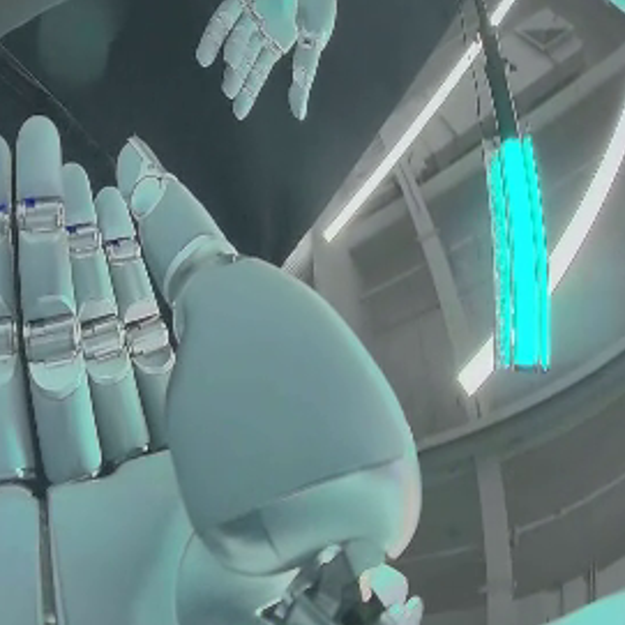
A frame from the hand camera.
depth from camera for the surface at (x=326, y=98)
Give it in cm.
108.1 cm.
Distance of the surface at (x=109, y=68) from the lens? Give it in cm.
58.6 cm.
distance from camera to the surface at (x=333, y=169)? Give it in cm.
126.4 cm.
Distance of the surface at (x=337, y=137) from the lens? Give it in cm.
119.9 cm.
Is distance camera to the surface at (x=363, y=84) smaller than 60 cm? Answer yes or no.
No.
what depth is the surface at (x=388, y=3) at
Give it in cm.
99.9 cm.
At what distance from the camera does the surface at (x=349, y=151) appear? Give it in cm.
126.2 cm.
